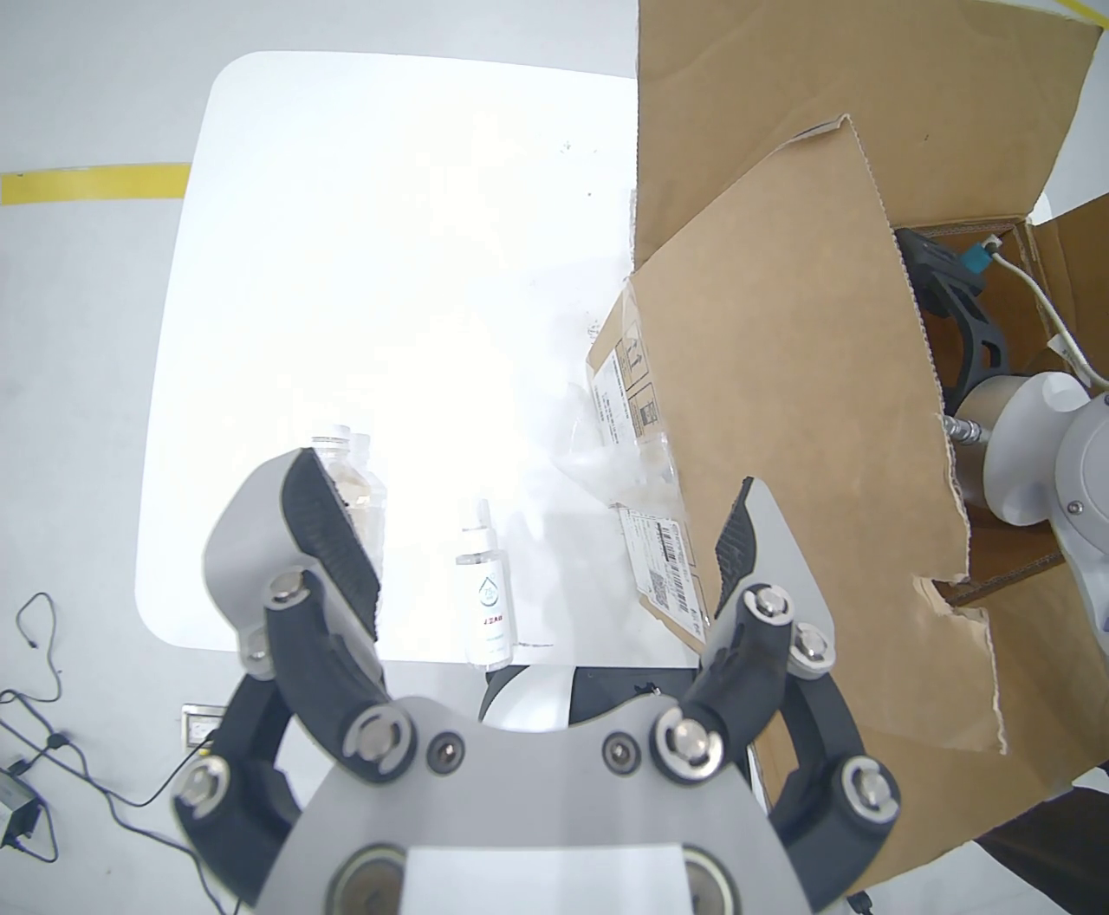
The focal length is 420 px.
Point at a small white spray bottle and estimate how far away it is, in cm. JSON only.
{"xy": [483, 595], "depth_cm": 33.6}
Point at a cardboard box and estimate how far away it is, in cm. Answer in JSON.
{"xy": [768, 319], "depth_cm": 17.3}
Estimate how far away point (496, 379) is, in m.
0.387
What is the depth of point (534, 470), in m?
0.384
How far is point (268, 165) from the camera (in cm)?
38.4
